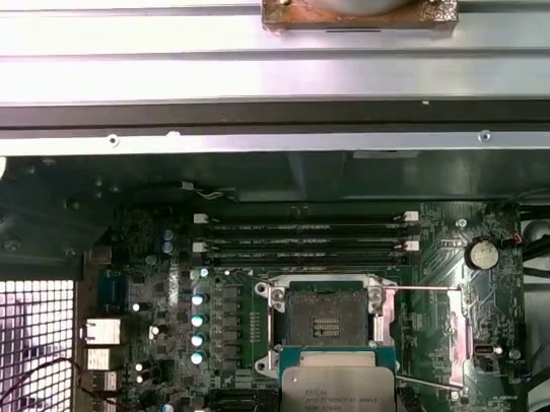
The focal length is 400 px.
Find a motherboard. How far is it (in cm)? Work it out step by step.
Location: (221, 284)
Opposite edges: (112, 321), (523, 327)
Size in pixels = sqrt((523 - 112)**2 + (327 - 321)**2) = 411 px
Actual size ~ 28.2 cm
Distance = focal length * actual size / size in pixels = 400 * 28.2 / 411 = 27.4 cm
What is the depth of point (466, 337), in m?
0.233
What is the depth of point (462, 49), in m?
0.317
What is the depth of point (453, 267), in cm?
29.2
